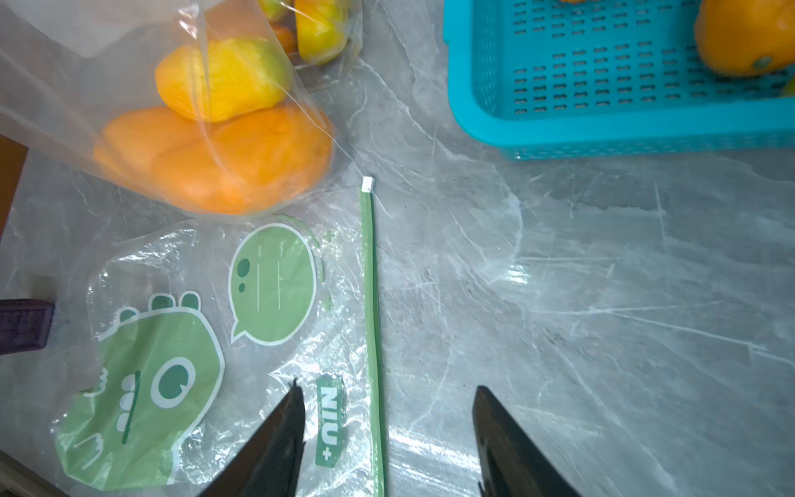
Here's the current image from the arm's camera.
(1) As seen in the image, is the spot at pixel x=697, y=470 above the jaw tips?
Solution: no
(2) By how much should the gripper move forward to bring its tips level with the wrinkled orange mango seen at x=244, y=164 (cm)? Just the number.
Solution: 16
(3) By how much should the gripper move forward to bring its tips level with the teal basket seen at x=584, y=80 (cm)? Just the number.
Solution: 20
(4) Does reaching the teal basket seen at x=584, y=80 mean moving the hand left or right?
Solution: right
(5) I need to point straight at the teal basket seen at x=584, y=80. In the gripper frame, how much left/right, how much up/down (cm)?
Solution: 16 right, then 10 up
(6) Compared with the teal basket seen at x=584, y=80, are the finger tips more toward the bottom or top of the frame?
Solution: bottom
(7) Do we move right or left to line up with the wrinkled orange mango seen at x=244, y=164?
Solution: left
